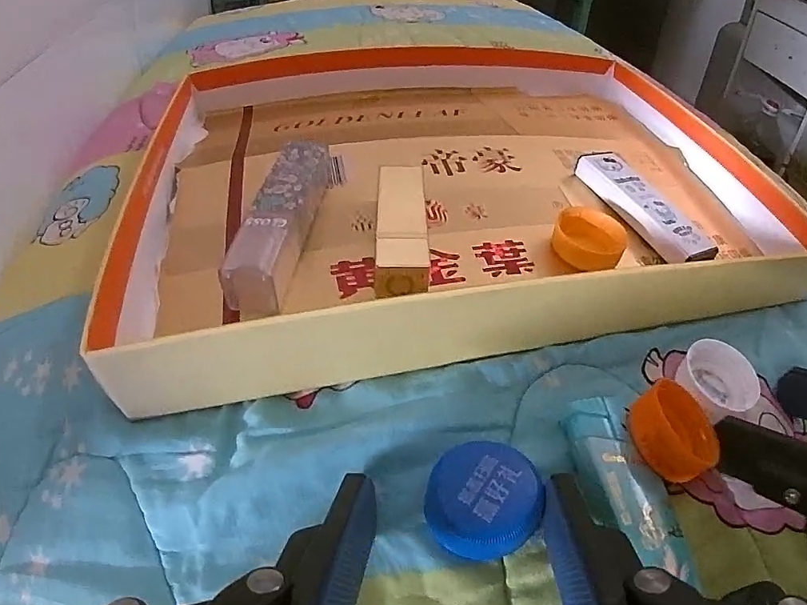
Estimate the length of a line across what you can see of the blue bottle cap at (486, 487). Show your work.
True size ≈ 3.0 cm
Edge pixels: (474, 561), (494, 441)
Size in the image = sqrt((494 - 474)^2 + (561 - 441)^2) = 122 px
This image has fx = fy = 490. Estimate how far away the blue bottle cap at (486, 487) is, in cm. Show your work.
Distance from the camera = focal length * true size / size in the image = 490 * 3.0 / 122 = 12.0 cm
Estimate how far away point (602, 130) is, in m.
0.275
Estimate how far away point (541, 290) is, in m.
0.135
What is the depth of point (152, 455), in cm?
12.0
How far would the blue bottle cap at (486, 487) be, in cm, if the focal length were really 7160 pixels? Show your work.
Distance from the camera = focal length * true size / size in the image = 7160 * 3.0 / 122 = 176.1 cm
